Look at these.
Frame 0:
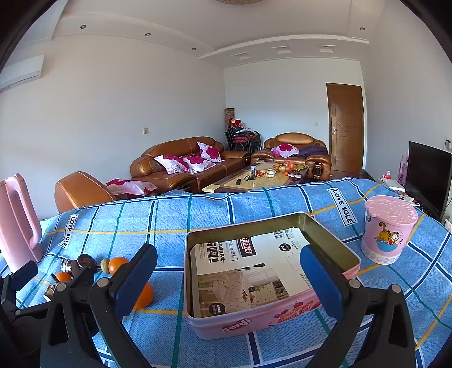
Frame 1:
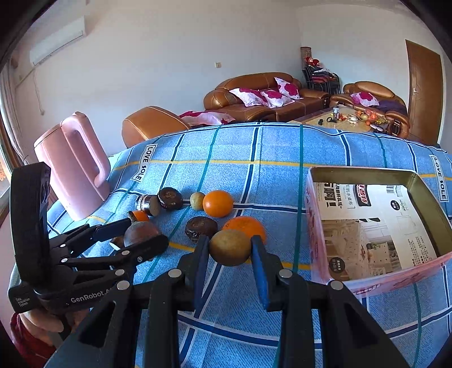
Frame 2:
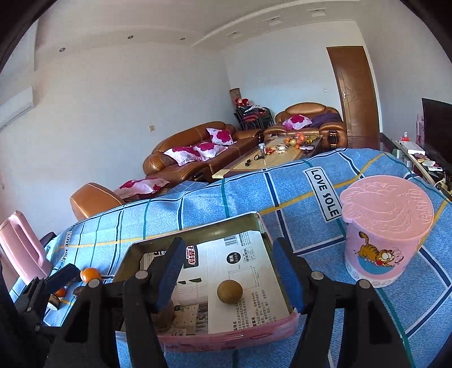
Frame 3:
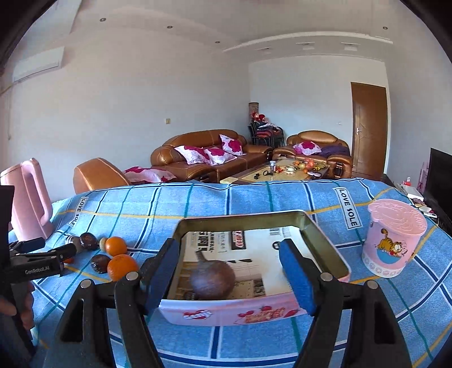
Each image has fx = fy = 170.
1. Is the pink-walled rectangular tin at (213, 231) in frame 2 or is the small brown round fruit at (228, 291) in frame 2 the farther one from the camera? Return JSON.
{"answer": "pink-walled rectangular tin"}
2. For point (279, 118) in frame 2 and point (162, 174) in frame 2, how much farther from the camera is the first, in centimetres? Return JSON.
{"answer_cm": 129.3}
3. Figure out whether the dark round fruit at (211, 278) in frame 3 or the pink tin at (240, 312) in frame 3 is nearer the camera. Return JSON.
{"answer": "pink tin"}
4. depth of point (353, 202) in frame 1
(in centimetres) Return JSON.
{"answer_cm": 19.1}
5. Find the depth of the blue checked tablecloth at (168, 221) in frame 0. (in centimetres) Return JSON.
{"answer_cm": 30.9}
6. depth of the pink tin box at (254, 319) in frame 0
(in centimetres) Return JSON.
{"answer_cm": 12.6}
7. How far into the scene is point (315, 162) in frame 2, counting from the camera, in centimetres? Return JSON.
{"answer_cm": 27.2}
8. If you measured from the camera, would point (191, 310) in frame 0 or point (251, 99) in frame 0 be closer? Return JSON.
{"answer": "point (191, 310) in frame 0"}
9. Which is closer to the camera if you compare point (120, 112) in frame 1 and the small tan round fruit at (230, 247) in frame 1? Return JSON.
{"answer": "small tan round fruit at (230, 247) in frame 1"}
